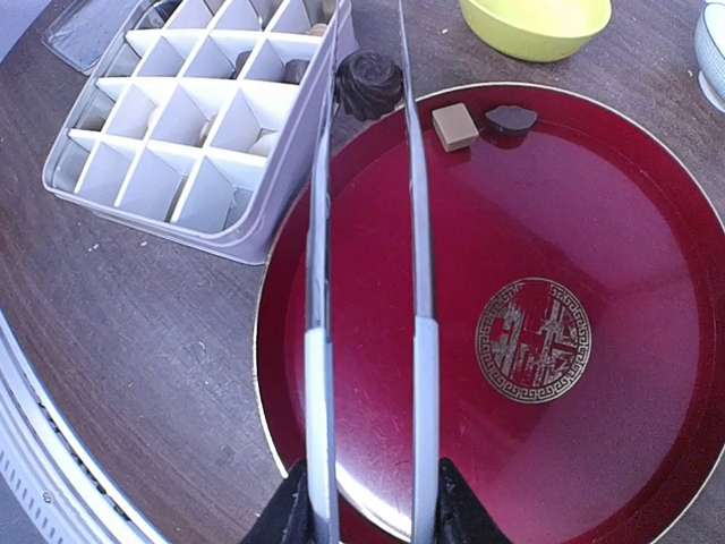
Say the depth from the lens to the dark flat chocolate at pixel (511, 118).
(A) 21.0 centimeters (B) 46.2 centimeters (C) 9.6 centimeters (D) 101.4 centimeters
A
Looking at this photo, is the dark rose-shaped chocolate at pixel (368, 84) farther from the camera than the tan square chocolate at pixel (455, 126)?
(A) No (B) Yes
A
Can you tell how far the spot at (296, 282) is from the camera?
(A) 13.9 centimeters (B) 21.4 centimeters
B
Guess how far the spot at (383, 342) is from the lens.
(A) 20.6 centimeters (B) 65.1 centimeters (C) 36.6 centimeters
A
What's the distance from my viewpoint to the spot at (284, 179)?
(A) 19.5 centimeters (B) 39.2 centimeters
A
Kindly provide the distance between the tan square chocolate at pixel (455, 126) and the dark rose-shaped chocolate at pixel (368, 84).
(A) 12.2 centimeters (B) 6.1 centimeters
A
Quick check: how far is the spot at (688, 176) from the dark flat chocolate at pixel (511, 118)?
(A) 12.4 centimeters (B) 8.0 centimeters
A
